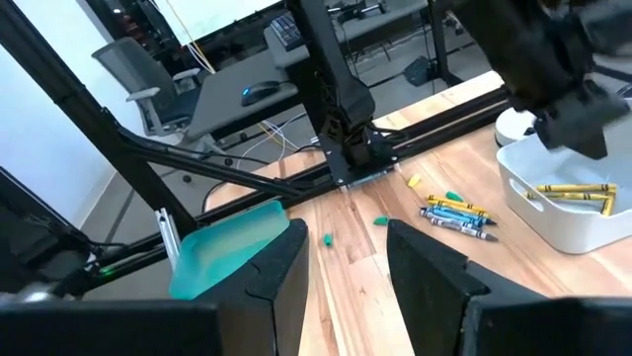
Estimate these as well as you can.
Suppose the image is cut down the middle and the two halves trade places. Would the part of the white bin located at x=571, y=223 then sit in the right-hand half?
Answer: No
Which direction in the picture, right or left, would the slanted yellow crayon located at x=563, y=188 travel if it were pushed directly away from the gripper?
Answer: Right
